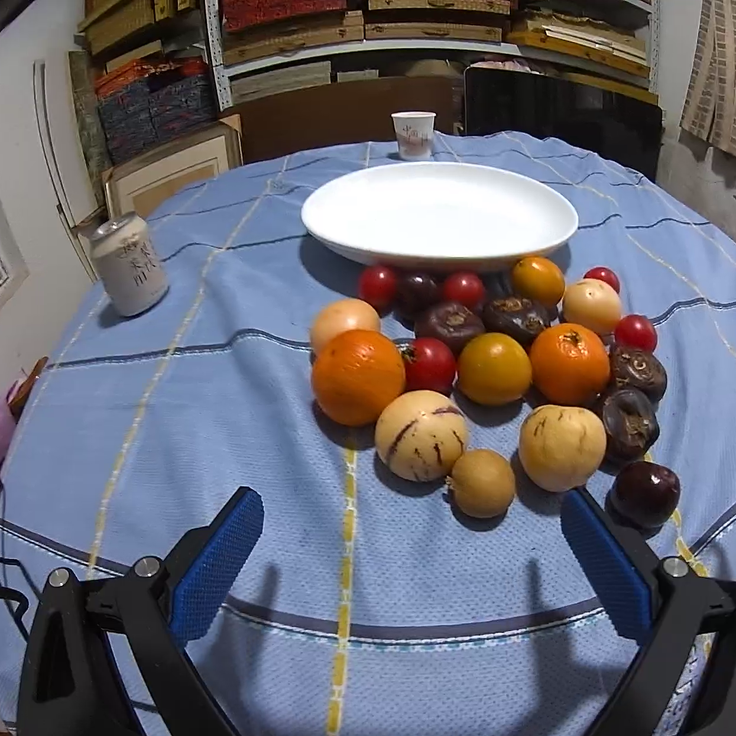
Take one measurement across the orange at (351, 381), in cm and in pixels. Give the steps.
True size ≈ 4.6 cm
Edge pixels: (323, 411), (391, 341)
Size in pixels = √((391 − 323)² + (411 − 341)²) = 98 px
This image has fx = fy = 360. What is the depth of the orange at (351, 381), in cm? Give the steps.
Distance = focal length × true size / size in pixels = 360 × 4.6 / 98 = 16.9 cm
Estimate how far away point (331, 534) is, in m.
0.143
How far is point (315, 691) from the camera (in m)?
0.098
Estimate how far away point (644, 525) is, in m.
0.129
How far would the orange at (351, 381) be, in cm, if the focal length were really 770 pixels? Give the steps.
Distance = focal length × true size / size in pixels = 770 × 4.6 / 98 = 36.1 cm
